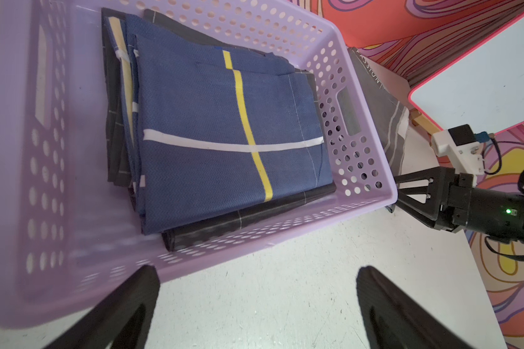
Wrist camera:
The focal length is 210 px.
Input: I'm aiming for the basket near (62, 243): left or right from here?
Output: Left.
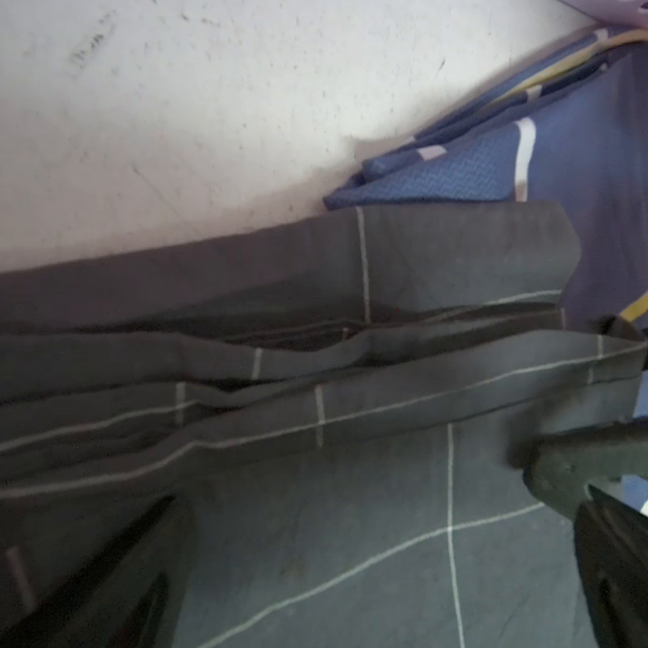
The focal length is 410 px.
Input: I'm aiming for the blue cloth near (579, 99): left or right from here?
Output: Right.
